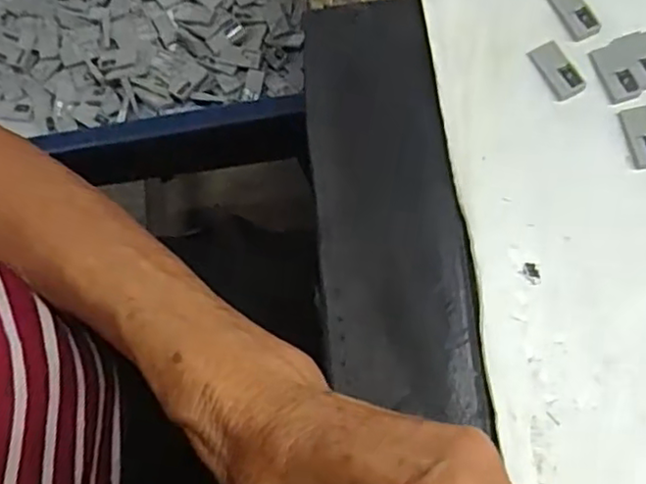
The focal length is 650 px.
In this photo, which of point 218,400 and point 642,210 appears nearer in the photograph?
point 218,400

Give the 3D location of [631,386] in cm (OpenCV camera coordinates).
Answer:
(12.0, 5.6, 23.5)

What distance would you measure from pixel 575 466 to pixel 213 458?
0.130 m

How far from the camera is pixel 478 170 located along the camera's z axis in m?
0.268

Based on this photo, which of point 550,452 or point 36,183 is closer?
point 550,452

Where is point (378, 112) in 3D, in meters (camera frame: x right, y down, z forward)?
(0.024, -0.055, 0.275)

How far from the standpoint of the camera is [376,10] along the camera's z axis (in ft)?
0.992

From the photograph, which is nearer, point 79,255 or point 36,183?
point 79,255

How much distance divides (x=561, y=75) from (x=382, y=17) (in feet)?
0.280

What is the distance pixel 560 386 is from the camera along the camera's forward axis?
0.238 metres

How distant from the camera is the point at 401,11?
30.0cm

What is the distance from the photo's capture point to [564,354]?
24.2 cm

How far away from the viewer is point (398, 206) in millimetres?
260

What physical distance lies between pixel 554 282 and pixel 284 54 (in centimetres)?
31.0

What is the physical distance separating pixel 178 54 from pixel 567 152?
32.7 centimetres

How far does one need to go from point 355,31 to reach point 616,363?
0.184 m

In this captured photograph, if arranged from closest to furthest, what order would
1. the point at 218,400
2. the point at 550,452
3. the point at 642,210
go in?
the point at 218,400 → the point at 550,452 → the point at 642,210

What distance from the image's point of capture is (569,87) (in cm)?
27.6

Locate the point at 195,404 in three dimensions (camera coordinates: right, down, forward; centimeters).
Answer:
(-3.8, 5.0, 20.5)

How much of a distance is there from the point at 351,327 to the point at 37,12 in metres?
0.453

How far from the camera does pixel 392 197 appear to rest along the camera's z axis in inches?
10.30

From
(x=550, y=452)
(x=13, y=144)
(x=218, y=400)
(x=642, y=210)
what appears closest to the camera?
(x=218, y=400)

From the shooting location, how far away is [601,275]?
252 millimetres
